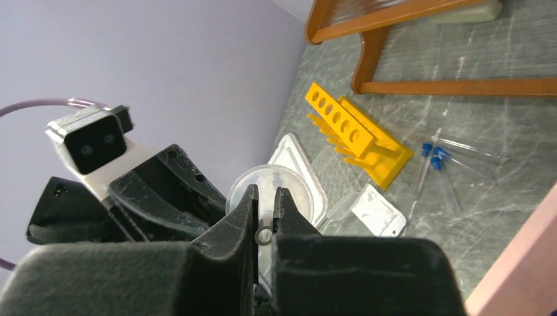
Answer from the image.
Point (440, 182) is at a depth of 0.40 m.
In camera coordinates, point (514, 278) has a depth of 0.20 m.
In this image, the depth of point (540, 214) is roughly 0.19 m.
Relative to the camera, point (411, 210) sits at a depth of 0.43 m.
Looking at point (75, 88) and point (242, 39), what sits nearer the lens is point (75, 88).
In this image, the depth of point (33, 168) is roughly 0.62 m.
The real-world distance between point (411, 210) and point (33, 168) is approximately 0.77 m.
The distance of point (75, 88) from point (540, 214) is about 0.81 m.
